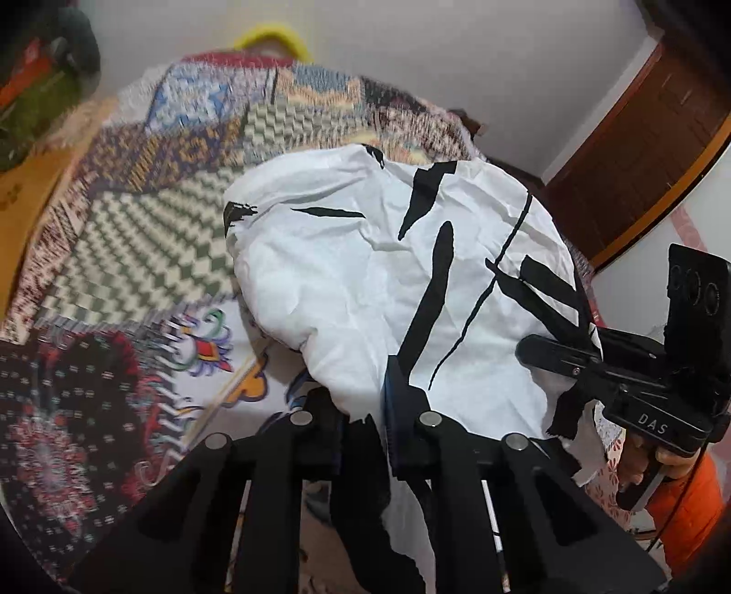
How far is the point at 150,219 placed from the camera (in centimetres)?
23.7

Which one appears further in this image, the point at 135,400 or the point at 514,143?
the point at 514,143

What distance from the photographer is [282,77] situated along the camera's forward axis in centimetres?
39.6

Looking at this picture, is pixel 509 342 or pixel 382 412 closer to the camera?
pixel 382 412

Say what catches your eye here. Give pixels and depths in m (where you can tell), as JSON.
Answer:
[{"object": "wooden door", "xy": [640, 160]}, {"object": "patchwork bedspread", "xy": [137, 256], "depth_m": 0.205}]

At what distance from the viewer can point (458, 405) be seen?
136 mm

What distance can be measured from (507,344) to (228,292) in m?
0.18

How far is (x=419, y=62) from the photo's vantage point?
100.0 cm

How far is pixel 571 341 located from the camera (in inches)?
5.59

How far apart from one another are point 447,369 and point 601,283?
140.0cm

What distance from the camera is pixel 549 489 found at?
4.5 centimetres

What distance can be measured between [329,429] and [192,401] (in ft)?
0.37

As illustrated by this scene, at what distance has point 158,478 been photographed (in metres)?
0.10

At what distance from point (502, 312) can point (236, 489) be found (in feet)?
0.50

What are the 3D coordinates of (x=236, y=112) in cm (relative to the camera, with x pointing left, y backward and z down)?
(19.2, -31.7, -27.1)

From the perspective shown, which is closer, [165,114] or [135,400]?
[135,400]

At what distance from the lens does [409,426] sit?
2.96 inches

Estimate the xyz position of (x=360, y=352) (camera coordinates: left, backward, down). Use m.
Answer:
(0.002, -0.102, 0.021)
